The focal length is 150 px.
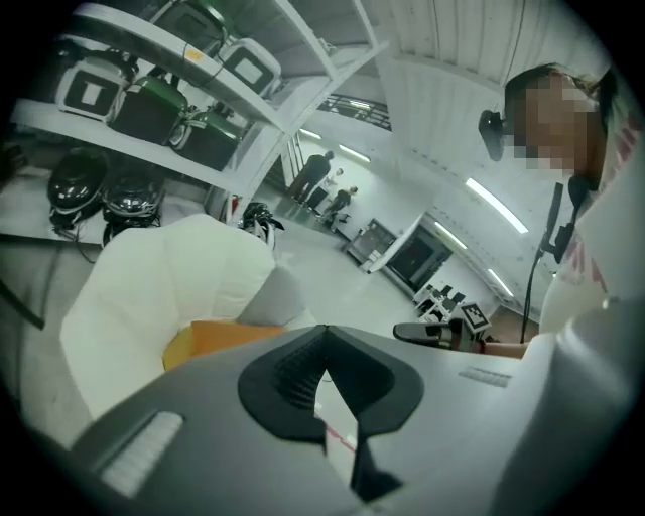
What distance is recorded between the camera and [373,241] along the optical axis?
13.541 feet

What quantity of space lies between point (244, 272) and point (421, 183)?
4459 mm

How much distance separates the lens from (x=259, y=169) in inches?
29.67

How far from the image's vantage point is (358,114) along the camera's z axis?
344.8 cm

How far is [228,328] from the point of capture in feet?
1.393

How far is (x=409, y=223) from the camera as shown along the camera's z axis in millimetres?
3783

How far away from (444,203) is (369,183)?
7.269 ft

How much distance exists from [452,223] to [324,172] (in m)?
4.066

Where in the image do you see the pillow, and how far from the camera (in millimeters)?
[217, 336], 382 millimeters

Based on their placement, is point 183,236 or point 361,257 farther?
point 361,257

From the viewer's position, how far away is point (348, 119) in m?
3.454

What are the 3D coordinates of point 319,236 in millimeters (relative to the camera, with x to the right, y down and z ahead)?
(-94, -320, 2999)

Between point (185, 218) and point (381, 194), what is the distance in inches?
181.03

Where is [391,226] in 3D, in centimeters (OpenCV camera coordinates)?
(184.0, -72.2, 396.5)

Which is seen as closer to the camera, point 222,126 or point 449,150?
point 222,126

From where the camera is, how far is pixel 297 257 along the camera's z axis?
7.101 feet

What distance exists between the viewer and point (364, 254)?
13.809ft

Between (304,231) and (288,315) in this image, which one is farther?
(304,231)
